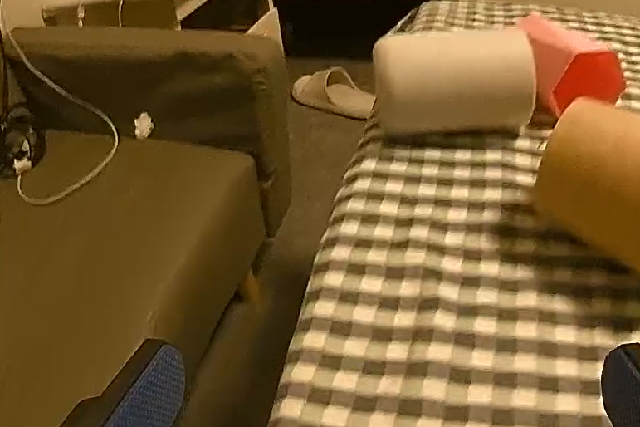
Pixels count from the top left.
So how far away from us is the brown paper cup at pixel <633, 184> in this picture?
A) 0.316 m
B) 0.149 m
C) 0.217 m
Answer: C) 0.217 m
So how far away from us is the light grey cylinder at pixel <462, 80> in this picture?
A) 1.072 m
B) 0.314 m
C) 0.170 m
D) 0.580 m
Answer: B) 0.314 m
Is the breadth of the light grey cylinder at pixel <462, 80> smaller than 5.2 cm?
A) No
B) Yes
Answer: A) No
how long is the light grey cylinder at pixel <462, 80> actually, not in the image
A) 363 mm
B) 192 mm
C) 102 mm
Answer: C) 102 mm
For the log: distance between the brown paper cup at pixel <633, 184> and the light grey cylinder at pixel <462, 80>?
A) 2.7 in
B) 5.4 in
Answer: B) 5.4 in
